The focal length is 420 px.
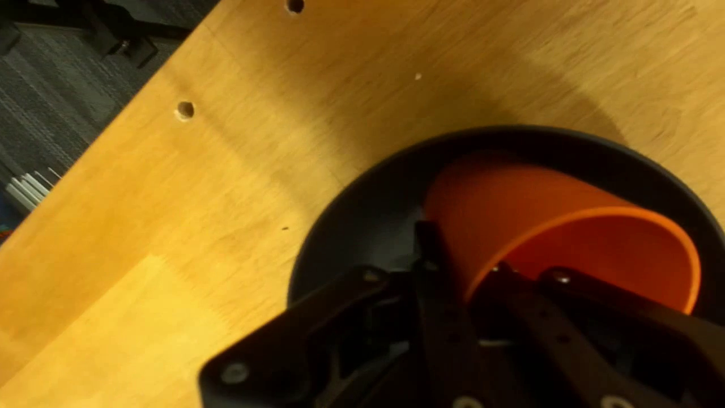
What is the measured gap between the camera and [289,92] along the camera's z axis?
220 millimetres

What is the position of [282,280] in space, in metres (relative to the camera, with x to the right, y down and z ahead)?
(-0.051, 0.047, 0.262)

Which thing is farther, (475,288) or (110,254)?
(110,254)

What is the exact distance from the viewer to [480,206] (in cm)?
14.7

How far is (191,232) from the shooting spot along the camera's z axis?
0.26 meters

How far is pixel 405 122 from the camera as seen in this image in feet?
0.71

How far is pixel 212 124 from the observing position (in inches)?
9.19

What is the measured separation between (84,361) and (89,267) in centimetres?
8.5

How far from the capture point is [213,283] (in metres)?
0.27

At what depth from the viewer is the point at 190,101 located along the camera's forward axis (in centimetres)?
23.1

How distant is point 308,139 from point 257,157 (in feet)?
0.11

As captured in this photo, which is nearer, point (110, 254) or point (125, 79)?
point (110, 254)

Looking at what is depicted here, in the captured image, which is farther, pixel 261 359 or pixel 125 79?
pixel 125 79

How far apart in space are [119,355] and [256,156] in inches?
7.62

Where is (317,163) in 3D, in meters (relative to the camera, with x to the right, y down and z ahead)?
(-0.026, -0.024, 0.232)

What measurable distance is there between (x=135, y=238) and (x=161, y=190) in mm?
41

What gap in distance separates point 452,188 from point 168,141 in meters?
0.17

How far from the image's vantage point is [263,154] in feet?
0.77

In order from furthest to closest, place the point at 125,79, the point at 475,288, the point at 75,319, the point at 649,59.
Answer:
1. the point at 125,79
2. the point at 75,319
3. the point at 649,59
4. the point at 475,288

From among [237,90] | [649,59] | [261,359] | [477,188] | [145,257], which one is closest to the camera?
[261,359]

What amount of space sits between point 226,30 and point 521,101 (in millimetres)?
153

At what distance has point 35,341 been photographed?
12.31 inches

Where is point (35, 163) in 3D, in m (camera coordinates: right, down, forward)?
(-0.945, -0.122, 1.198)
